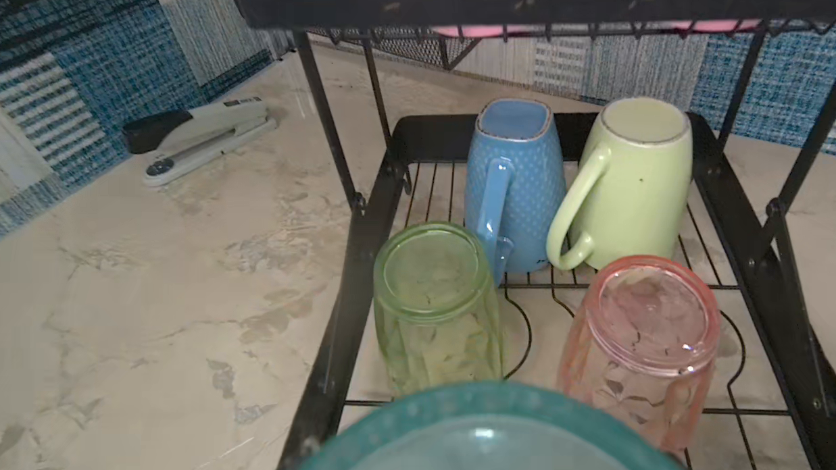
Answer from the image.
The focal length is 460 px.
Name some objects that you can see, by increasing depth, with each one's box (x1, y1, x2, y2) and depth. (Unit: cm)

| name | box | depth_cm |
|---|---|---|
| pink glass cup | [559, 256, 720, 452] | 21.5 |
| green glass cup | [374, 223, 504, 396] | 24.2 |
| light green mug | [547, 97, 693, 270] | 30.5 |
| blue mug | [465, 99, 566, 284] | 30.5 |
| stapler | [122, 97, 278, 187] | 50.4 |

